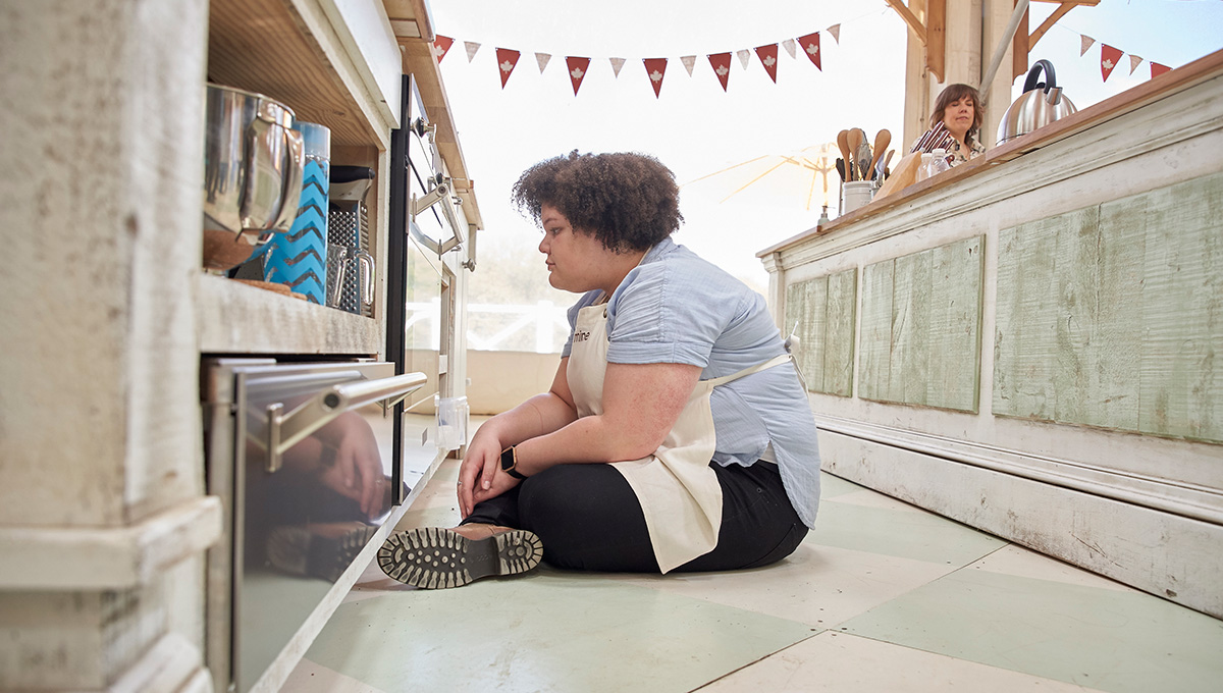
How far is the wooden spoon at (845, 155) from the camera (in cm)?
293.9
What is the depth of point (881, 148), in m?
2.965
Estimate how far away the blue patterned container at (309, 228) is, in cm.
84.8
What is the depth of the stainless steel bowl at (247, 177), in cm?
57.6
